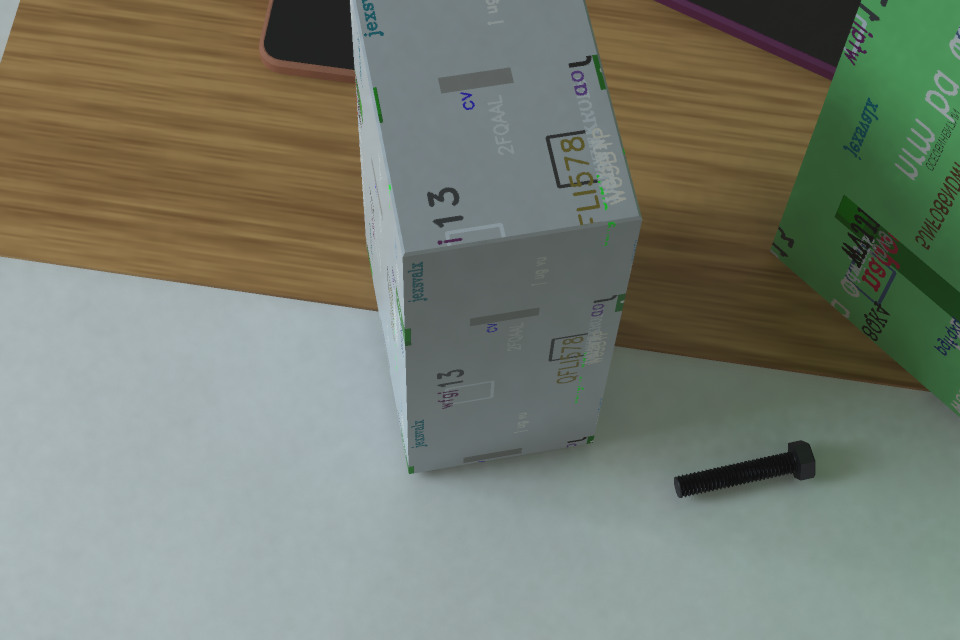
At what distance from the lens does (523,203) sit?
488mm

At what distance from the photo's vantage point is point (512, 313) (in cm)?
52.5

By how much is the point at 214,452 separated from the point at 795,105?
0.259m

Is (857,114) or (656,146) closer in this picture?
(857,114)

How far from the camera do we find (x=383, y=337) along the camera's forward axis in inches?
25.56

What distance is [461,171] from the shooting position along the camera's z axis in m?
0.491

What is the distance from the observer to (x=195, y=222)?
0.669 m

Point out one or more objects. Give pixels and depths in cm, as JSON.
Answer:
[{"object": "box", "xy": [492, 221], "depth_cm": 48.5}]

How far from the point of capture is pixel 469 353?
21.46 inches

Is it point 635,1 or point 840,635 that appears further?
point 635,1

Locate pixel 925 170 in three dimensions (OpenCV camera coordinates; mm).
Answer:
(138, -46, 559)

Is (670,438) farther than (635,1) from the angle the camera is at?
No

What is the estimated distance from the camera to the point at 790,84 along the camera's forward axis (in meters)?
0.702

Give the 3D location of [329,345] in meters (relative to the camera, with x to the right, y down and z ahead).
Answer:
(-0.054, 0.009, 0.651)

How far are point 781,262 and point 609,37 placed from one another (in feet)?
0.380

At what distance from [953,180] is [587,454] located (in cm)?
16.3

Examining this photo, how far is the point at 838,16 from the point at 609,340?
0.219 meters

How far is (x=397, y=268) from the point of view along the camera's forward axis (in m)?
0.509
